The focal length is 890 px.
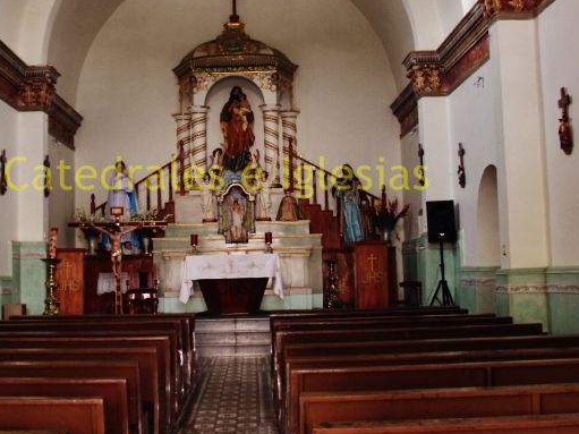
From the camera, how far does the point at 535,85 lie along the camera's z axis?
9963mm

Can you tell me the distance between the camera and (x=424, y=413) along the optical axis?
4.34m

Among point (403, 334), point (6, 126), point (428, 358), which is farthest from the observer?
point (6, 126)

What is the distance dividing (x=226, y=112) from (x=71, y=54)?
3.30m

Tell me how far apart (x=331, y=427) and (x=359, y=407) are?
2.51 feet

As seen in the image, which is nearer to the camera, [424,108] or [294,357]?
[294,357]

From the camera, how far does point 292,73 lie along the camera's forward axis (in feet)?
59.8

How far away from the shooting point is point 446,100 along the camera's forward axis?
46.7ft

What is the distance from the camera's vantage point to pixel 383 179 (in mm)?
18034

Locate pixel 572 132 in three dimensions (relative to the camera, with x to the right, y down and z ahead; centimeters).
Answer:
(278, -85, 912)

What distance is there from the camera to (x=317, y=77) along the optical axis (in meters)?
18.4

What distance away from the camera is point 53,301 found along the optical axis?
13.1 meters

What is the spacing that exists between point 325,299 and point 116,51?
6.70 m

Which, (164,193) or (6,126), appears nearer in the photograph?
(6,126)

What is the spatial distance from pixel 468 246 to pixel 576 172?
12.9 feet

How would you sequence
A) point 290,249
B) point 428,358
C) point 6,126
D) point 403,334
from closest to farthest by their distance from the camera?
point 428,358
point 403,334
point 6,126
point 290,249

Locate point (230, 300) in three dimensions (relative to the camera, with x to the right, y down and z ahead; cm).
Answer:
(-96, 135, 1446)

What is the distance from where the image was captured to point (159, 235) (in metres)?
16.7

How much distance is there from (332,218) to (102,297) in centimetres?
478

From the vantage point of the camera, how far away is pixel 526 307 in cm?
982

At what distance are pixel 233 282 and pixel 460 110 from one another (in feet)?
14.5

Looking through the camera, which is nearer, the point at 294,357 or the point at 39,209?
the point at 294,357

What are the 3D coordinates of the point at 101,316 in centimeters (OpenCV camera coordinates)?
(-228, 121, 1069)
